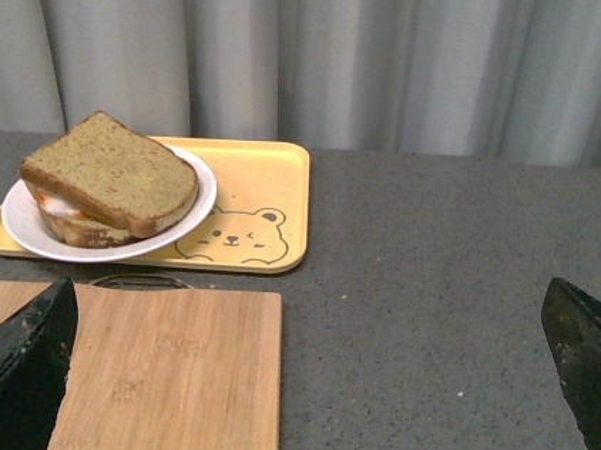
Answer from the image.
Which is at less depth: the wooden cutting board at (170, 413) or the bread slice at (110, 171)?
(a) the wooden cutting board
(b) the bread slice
(a)
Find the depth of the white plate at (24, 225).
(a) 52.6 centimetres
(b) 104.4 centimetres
(a)
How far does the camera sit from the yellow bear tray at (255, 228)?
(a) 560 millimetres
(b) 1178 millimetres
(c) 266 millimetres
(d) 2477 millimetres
(a)
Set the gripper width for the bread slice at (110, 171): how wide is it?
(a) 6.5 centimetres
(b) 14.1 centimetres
(b)
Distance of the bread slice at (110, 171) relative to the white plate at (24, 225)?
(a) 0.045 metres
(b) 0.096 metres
(b)
